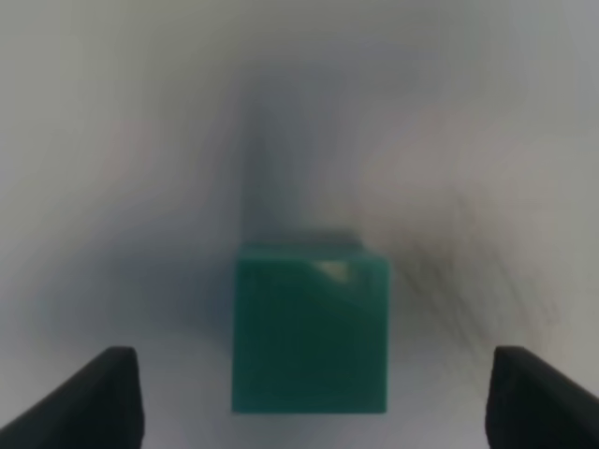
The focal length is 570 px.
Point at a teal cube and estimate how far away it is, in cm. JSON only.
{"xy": [310, 327], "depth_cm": 14.3}
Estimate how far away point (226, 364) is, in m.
0.187
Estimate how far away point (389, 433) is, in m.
0.193
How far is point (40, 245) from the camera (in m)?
0.180
